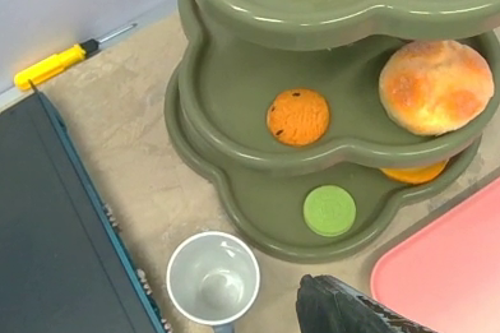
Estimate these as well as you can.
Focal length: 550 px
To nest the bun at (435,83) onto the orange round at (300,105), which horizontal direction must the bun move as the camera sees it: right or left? Left.
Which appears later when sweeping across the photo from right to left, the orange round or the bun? The orange round.
